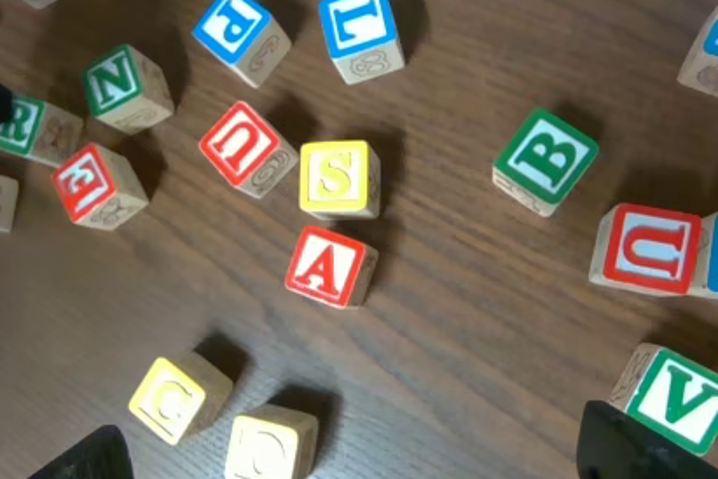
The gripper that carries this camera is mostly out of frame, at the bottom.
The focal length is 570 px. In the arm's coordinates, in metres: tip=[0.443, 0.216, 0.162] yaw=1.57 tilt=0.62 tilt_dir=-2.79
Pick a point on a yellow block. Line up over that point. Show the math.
Yellow block: pixel (271, 444)
Spot straight below the gripper: (429, 389)
Offset right in the picture ≈ -0.064 m
Offset up in the picture ≈ -0.023 m
Picture right, in the arm's axes = (cos(yaw), sin(yaw)) = (cos(1.57), sin(1.57)) = (0.001, 1.000)
Picture up, in the arm's axes = (-sin(yaw), cos(yaw)) = (-1.000, 0.001)
Move = offset right * picture right + offset up * picture up = -0.064 * (0.001, 1.000) + (-0.023) * (-1.000, 0.001) = (0.023, -0.064) m
New position = tip + move = (0.443, 0.216) + (0.023, -0.064) = (0.466, 0.152) m
Distance to move = sqrt(0.023^2 + (-0.064)^2) = 0.068 m
Already lined up (within 0.02 m)? 0.068 >= 0.02, so no
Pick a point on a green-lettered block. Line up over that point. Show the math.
Green-lettered block: pixel (547, 156)
Spot straight below the gripper: (429, 389)
Offset right in the picture ≈ 0.051 m
Offset up in the picture ≈ 0.093 m
Picture right, in the arm's axes = (cos(yaw), sin(yaw)) = (cos(1.57), sin(1.57)) = (0.001, 1.000)
Picture up, in the arm's axes = (-sin(yaw), cos(yaw)) = (-1.000, 0.001)
Move = offset right * picture right + offset up * picture up = 0.051 * (0.001, 1.000) + 0.093 * (-1.000, 0.001) = (-0.093, 0.051) m
New position = tip + move = (0.443, 0.216) + (-0.093, 0.051) = (0.350, 0.267) m
Distance to move = sqrt((-0.093)^2 + 0.051^2) = 0.106 m
Already lined up (within 0.02 m)? 0.106 >= 0.02, so no
